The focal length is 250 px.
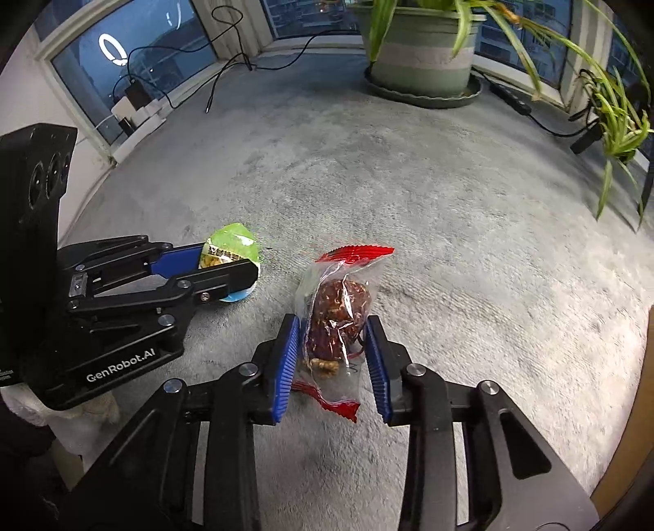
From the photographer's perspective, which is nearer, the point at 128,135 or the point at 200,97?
the point at 128,135

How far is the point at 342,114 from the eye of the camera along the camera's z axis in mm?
241

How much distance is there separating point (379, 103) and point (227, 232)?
0.711ft

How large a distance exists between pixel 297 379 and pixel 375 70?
1.024 feet

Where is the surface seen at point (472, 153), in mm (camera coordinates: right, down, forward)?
(129, -94, 183)

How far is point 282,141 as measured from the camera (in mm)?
237

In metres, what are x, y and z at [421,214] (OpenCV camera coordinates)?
(0.065, -0.031, 0.165)

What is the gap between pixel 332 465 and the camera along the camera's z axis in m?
0.105

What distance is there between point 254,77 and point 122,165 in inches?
12.05

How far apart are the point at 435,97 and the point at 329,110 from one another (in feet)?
0.391

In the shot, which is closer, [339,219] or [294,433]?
[294,433]

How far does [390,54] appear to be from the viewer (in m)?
0.191

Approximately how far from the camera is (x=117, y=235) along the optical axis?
9.38 inches

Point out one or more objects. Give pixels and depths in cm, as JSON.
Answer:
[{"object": "power strip", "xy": [511, 98], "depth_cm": 20.6}]

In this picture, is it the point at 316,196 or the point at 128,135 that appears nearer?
the point at 316,196

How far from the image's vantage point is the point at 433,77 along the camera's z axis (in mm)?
195

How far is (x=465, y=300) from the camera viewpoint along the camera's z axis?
0.133 meters

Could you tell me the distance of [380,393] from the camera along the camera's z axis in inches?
3.05
